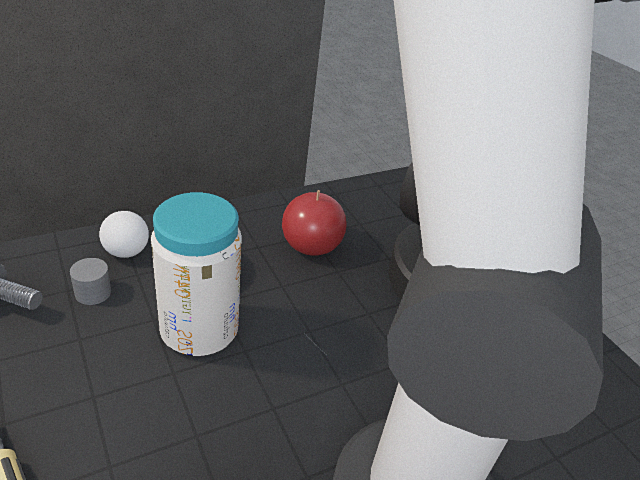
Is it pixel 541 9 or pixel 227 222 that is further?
pixel 227 222

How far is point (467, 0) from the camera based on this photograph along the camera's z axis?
160 millimetres

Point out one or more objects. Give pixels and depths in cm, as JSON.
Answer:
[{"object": "jar", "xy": [197, 272], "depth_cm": 39.4}]

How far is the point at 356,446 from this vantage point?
0.372 metres

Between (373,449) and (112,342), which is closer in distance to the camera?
(373,449)

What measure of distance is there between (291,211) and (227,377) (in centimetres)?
17.0

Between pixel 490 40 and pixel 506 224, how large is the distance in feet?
0.206

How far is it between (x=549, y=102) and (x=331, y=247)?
0.379 metres

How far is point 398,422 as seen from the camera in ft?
0.976

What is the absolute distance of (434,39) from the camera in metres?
0.172

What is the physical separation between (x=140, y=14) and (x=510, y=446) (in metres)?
0.685

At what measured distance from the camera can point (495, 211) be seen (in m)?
0.194

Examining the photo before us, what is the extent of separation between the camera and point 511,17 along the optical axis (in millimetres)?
160

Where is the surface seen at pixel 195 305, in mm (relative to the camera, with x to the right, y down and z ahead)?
(-90, 47, 414)

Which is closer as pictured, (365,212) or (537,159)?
(537,159)

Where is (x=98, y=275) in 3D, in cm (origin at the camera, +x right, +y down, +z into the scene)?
(-18.3, 2.9, 47.6)

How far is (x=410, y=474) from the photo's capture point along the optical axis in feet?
0.988

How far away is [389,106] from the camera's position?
2505 millimetres
